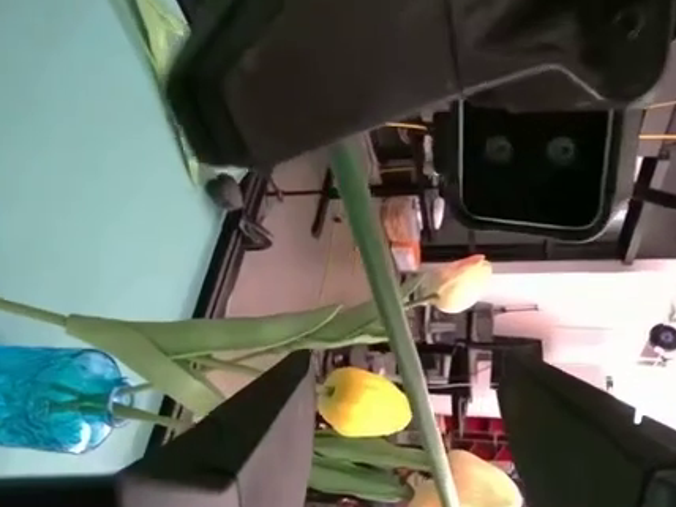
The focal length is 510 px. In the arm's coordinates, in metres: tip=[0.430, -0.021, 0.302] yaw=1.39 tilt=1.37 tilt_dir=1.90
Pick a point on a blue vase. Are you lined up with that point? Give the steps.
Blue vase: pixel (24, 398)
Where the gripper would land if lowered straight down: left of the picture
Gap right in the picture ≈ 0.134 m
Gap up in the picture ≈ -0.022 m
Picture right, in the arm's axes = (cos(yaw), sin(yaw)) = (cos(1.39), sin(1.39)) = (0.180, 0.984)
Picture up, in the arm's axes = (-sin(yaw), cos(yaw)) = (-0.984, 0.180)
Move = gap right * picture right + gap up * picture up = 0.134 * (0.180, 0.984) + (-0.022) * (-0.984, 0.180) = (0.046, 0.128) m
New position = tip + move = (0.430, -0.021) + (0.046, 0.128) = (0.476, 0.107) m
Distance to move = sqrt(0.046^2 + 0.128^2) = 0.136 m
Lined up (within 0.02 m)? 0.136 >= 0.02, so no
